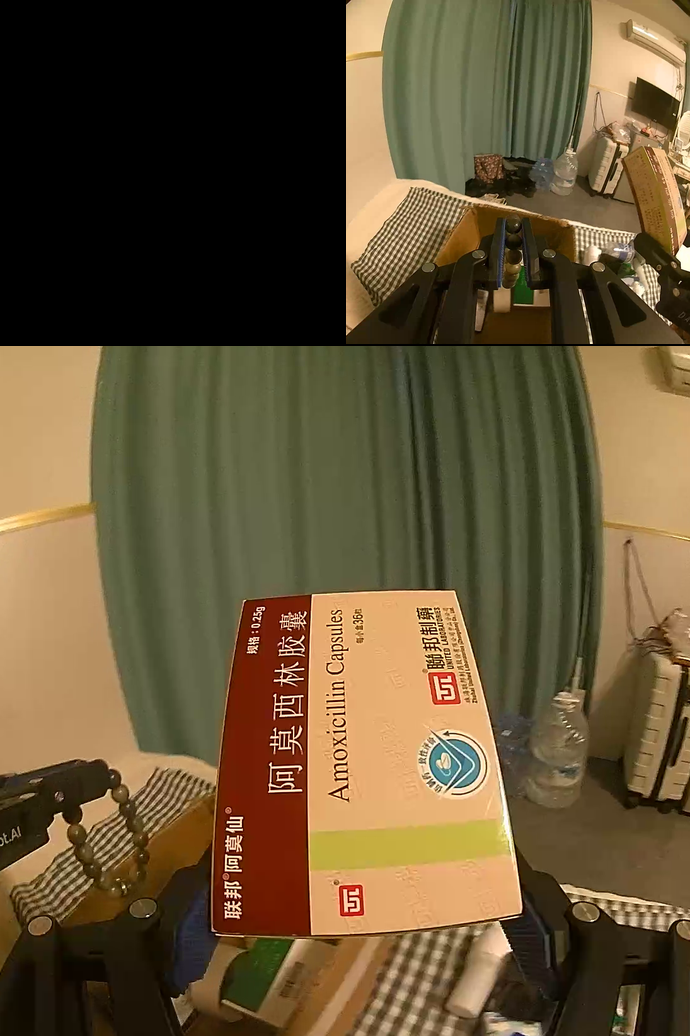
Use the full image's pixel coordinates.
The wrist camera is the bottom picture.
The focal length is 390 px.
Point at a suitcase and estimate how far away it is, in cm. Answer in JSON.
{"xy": [667, 734], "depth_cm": 115.2}
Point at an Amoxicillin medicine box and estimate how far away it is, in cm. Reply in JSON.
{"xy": [365, 764], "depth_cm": 9.2}
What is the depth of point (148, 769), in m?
0.671
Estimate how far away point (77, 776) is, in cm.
14.6
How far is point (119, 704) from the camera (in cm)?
69.1
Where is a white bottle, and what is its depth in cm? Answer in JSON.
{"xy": [476, 977], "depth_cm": 29.3}
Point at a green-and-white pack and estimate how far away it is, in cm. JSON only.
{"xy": [265, 974], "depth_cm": 26.8}
